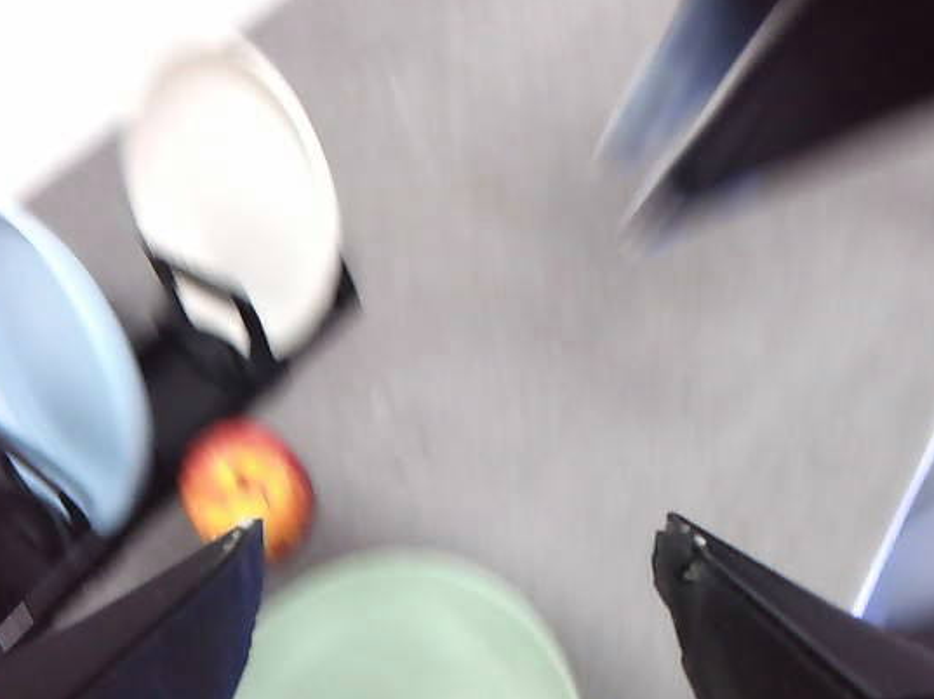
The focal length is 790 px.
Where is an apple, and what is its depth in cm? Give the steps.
Pixel: (246, 484)
Opposite edges: (183, 465), (314, 509)
Apparent span = √((314 − 183)² + (509 − 465)²) = 138 px
Actual span ≈ 7.7 cm
Depth = focal length × actual span ÷ apparent span = 790 × 7.7 ÷ 138 = 44.1 cm
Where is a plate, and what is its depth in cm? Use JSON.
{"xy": [400, 685], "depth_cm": 41.1}
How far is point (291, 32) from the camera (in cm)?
81.3
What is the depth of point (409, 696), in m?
0.407
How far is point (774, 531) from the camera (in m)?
0.423
